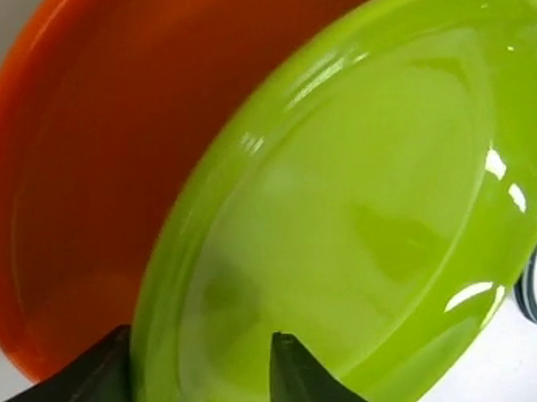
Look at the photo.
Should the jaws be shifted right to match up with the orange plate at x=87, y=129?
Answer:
no
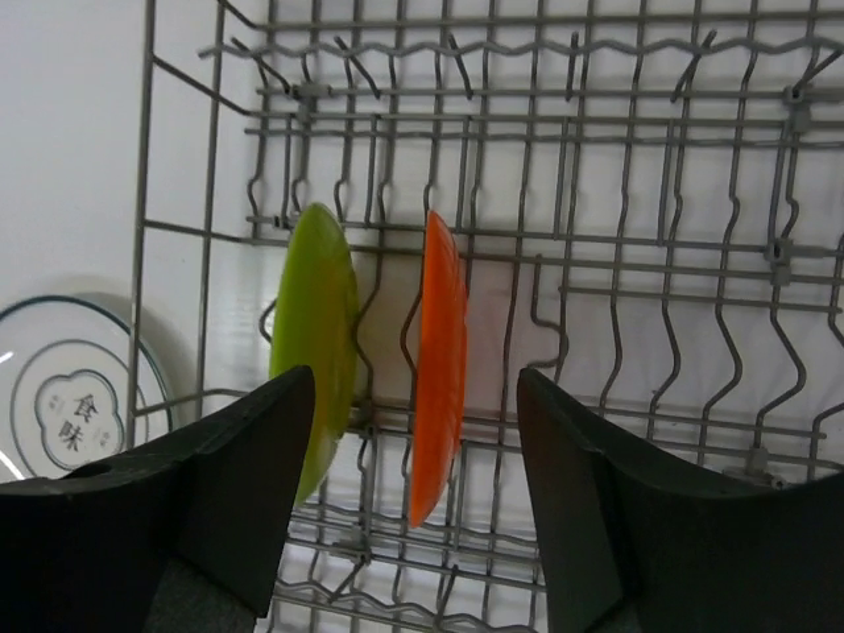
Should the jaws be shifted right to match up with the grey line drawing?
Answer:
no
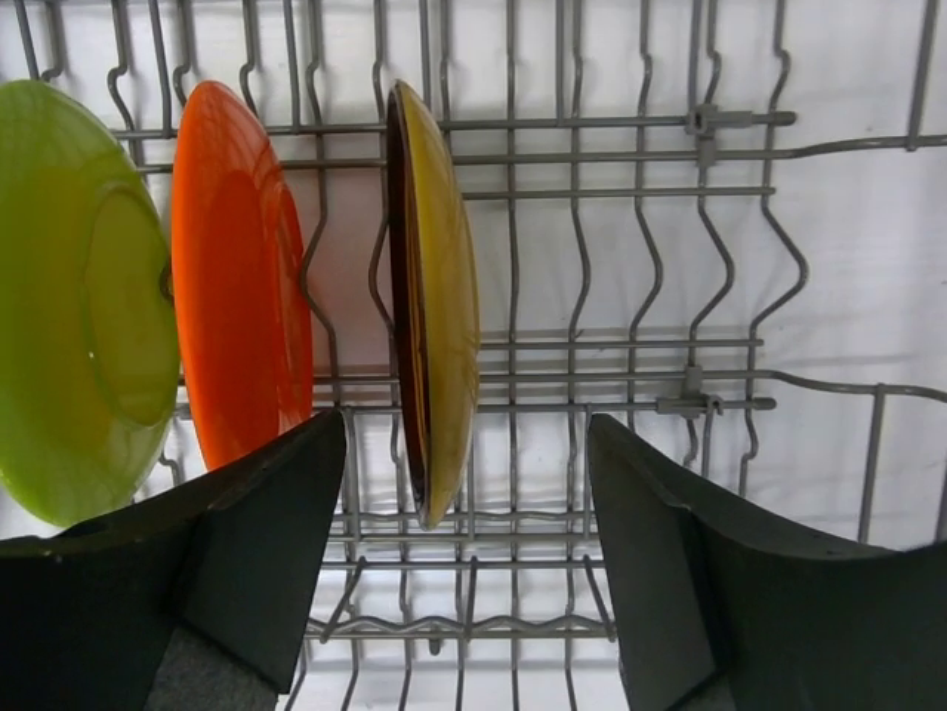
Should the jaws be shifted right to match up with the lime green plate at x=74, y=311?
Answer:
no
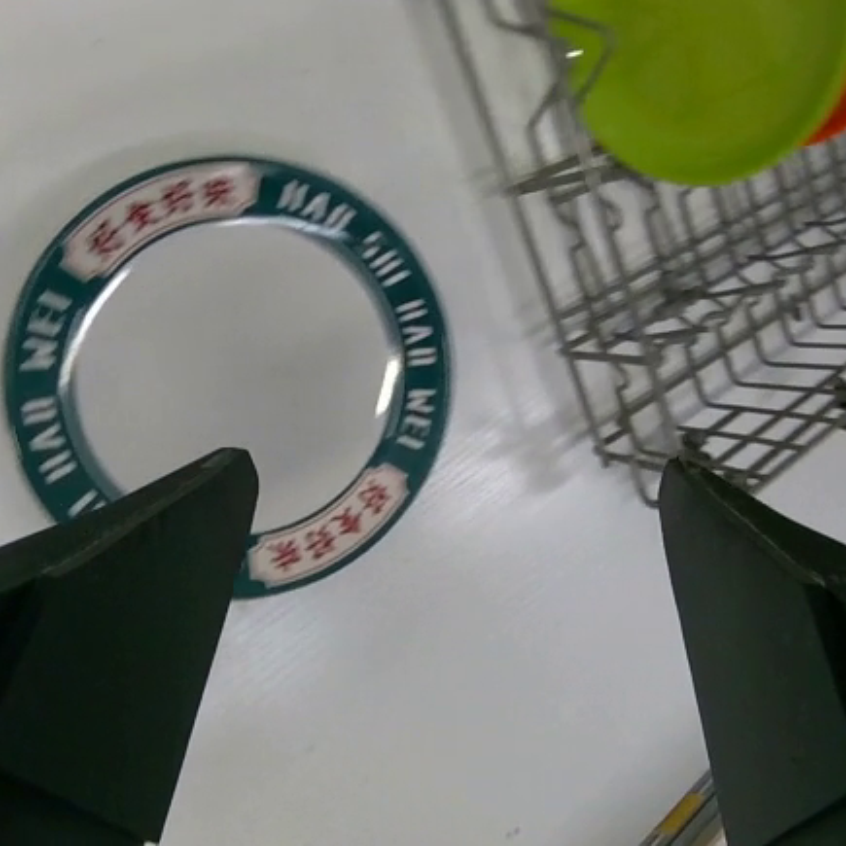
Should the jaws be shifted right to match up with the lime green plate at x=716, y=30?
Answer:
yes
